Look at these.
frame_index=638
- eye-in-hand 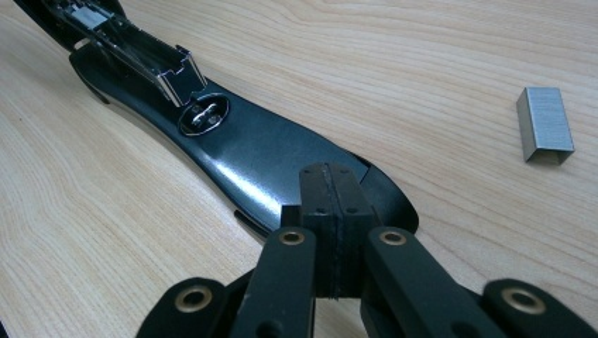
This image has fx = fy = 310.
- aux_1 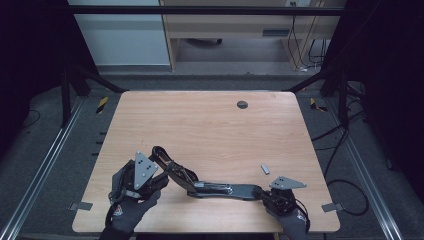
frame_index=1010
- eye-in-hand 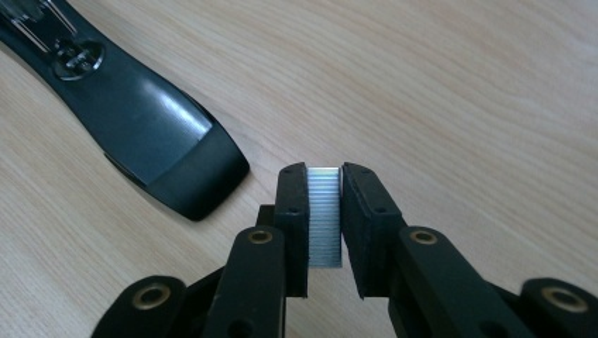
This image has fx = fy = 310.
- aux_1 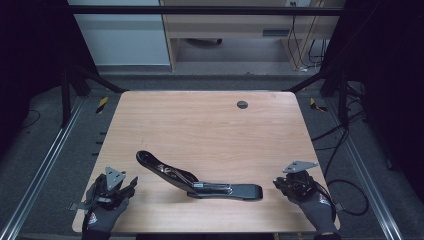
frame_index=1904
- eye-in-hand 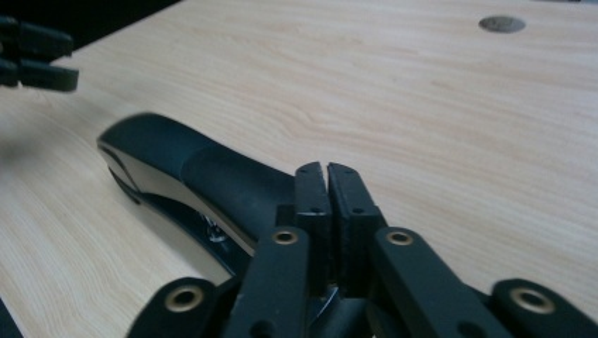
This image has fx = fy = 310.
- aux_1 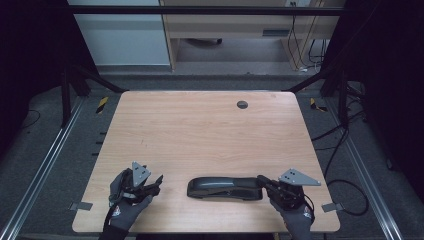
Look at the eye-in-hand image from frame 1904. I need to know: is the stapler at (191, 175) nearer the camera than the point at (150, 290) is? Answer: yes
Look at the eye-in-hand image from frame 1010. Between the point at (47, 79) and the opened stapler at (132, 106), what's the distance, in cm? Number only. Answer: 5.0
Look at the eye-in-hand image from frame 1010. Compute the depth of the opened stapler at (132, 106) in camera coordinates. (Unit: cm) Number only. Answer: 15.3
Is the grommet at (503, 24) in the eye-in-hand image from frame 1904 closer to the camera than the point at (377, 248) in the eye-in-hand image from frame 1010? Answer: no
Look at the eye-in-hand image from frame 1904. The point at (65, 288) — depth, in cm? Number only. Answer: 20.0
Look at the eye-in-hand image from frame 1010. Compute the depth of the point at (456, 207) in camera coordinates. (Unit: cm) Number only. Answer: 15.3
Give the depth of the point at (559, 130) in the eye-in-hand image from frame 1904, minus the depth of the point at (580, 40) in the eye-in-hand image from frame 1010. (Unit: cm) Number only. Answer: 4.7
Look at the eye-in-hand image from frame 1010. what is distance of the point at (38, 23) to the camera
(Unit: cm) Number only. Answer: 13.4
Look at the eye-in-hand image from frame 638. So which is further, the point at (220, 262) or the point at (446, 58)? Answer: point at (446, 58)
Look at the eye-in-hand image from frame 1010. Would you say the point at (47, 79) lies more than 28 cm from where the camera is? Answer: no
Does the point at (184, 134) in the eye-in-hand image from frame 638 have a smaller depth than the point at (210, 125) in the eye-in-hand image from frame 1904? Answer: yes
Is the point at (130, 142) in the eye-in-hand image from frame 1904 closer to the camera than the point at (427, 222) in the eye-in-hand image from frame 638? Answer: no
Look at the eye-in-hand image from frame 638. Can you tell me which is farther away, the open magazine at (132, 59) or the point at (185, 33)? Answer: point at (185, 33)
